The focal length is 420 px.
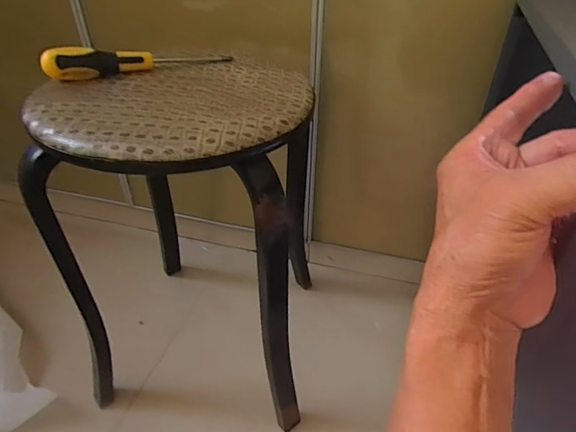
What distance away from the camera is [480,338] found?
0.643 feet

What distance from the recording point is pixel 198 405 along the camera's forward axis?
657mm

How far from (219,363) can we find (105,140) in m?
0.455

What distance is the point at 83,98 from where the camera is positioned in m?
0.434

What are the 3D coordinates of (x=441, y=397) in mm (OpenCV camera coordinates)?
(72, 84, 190)

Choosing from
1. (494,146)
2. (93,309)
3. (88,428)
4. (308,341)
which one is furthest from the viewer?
(308,341)

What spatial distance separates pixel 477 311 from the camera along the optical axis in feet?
0.641

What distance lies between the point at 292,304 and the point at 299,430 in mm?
254

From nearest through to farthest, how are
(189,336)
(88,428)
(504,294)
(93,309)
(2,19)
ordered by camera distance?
1. (504,294)
2. (93,309)
3. (88,428)
4. (189,336)
5. (2,19)

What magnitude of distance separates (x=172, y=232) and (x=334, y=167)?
42.4 centimetres

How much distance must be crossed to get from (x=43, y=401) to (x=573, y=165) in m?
0.754

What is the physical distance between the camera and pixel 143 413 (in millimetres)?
650

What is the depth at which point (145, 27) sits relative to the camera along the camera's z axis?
76.1 centimetres

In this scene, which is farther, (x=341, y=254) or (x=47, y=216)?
(x=341, y=254)

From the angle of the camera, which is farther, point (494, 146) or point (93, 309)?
point (93, 309)

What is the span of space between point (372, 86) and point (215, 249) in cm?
55.3

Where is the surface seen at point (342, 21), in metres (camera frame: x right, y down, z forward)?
(0.121, -0.429, 0.914)

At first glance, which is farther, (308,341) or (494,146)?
(308,341)

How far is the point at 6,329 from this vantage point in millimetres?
765

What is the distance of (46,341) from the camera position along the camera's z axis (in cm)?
77.5

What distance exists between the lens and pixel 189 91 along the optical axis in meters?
0.452

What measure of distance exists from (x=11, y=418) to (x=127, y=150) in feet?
1.681

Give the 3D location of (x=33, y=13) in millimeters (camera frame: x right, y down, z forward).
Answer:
(-755, -602, 1303)
